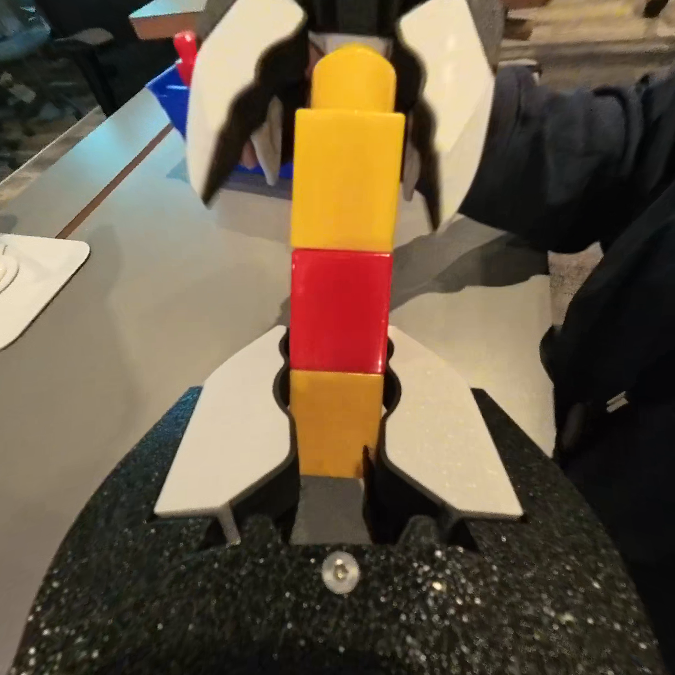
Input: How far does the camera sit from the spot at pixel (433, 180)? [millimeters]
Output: 100
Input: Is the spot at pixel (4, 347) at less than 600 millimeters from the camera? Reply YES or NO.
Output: YES
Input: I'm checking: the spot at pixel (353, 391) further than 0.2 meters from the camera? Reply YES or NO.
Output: NO
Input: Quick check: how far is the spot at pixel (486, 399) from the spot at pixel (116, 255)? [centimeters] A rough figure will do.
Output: 45
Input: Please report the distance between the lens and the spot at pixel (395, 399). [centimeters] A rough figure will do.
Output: 9
